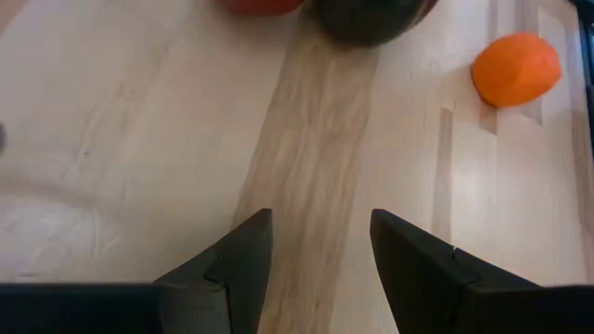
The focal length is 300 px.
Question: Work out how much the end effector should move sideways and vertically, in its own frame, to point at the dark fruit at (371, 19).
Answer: 0.022m to the right / 0.073m up

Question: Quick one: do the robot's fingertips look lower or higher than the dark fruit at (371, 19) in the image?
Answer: lower

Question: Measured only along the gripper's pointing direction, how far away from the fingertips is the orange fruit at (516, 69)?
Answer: 0.076m

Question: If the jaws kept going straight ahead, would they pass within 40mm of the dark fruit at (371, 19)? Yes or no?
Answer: no

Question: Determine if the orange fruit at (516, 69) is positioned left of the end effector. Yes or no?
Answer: no

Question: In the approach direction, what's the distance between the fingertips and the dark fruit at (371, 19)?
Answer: 0.052m

